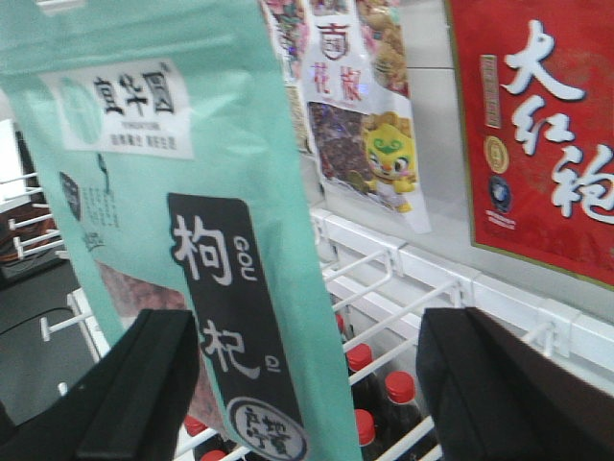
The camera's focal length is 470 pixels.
How much extra depth does the spot at (x=37, y=36) have over the spot at (x=494, y=366)? Tell me briefly.
by 0.044 meters
depth from camera for the spot at (x=512, y=191)
Answer in a sentence.
It's roughly 0.312 meters from the lens.
What's the camera depth reading for the spot at (x=277, y=72)? Answer in a sentence.
I'd say 0.099 meters.
camera to the spot at (x=210, y=53) distance pls
Tell me briefly.
0.103 meters from the camera.
From the camera's point of view, is the spot at (x=176, y=402) more than 0.04 meters away? True or false?
True.
Tell me how far it is between the spot at (x=277, y=72) and the spot at (x=37, y=36). Tell me briefly.
Around 0.081 meters.
